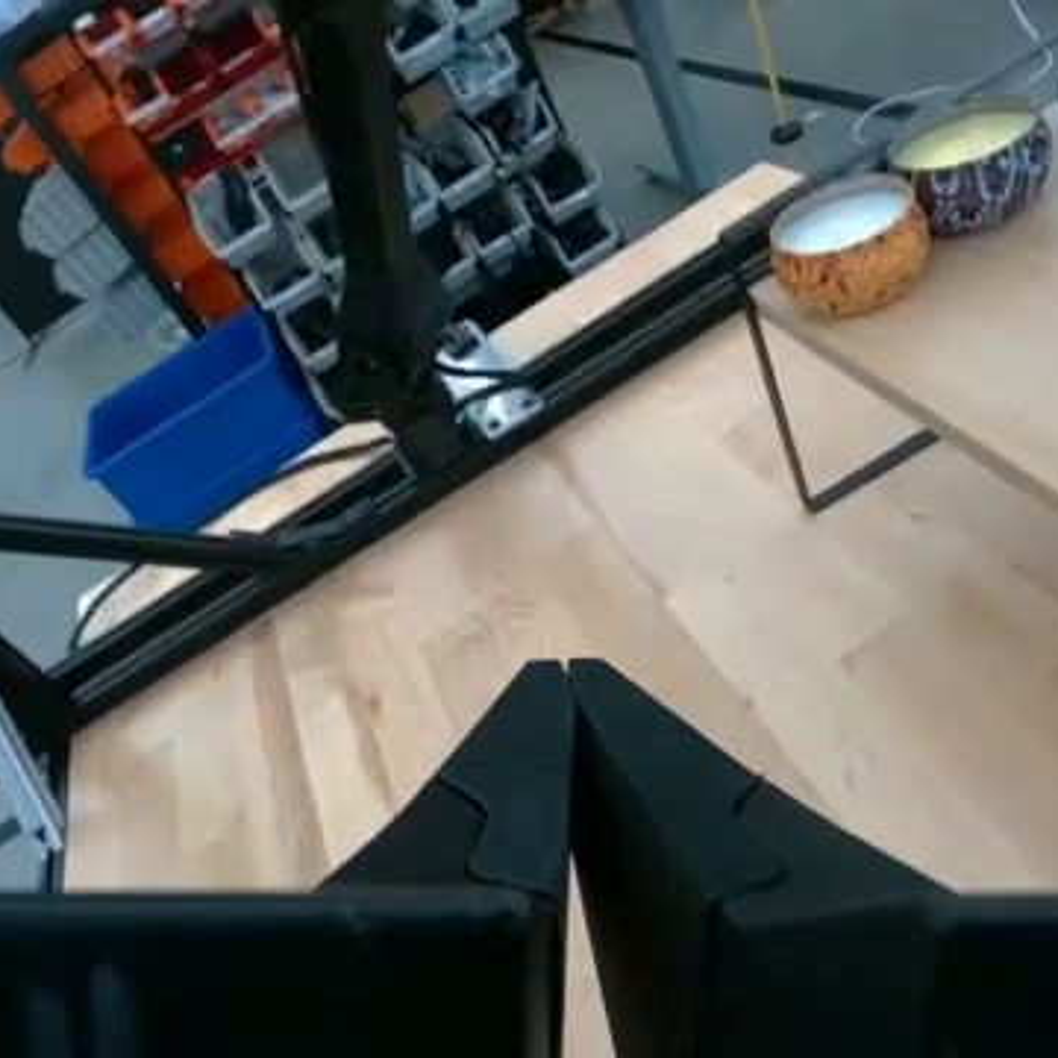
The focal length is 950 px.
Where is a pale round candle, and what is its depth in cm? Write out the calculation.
Location: (853, 218)
Edges: (781, 247), (906, 197)
Apparent span = √((906 - 781)² + (247 - 197)²) = 135 px
Real span ≈ 5.3 cm
Depth = focal length × real span / apparent span = 950 × 5.3 / 135 = 37.3 cm
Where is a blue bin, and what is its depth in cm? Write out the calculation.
Location: (192, 436)
Edges: (109, 490), (294, 371)
Apparent span = √((294 - 109)² + (490 - 371)²) = 220 px
Real span ≈ 50.8 cm
Depth = focal length × real span / apparent span = 950 × 50.8 / 220 = 219.4 cm
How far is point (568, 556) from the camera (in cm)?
60.9
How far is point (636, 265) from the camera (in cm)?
81.6
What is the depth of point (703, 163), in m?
2.613
